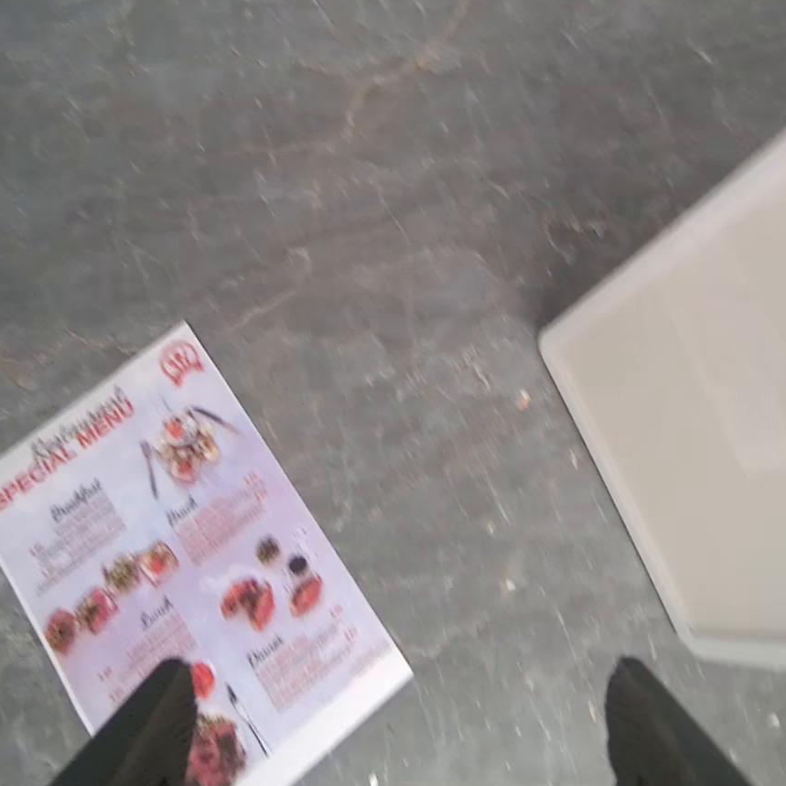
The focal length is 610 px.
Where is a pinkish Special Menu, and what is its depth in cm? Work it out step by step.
Pixel: (143, 518)
Endpoints: (58, 416), (294, 782)
Apparent size = sqrt((294 - 58)**2 + (782 - 416)**2) = 435 px
Physical size ~ 21.0 cm
Distance = focal length * physical size / apparent size = 610 * 21.0 / 435 = 29.4 cm
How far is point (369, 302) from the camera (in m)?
0.350
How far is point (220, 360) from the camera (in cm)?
34.0
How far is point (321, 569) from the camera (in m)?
0.314
